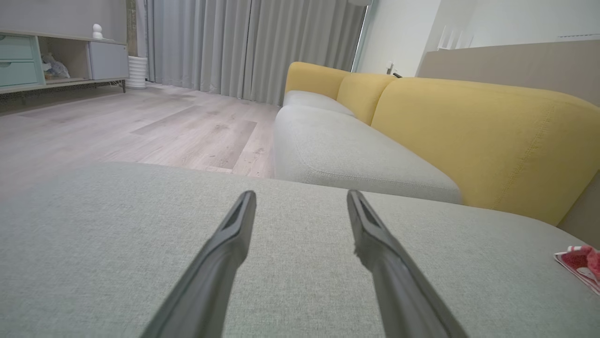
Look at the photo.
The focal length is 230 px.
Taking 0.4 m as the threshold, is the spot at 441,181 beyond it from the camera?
Yes.

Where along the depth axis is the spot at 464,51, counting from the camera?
1.294 m.

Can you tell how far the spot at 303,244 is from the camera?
0.266 m.

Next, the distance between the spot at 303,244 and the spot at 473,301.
0.191 m.

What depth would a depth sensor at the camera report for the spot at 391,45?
2.233 m.

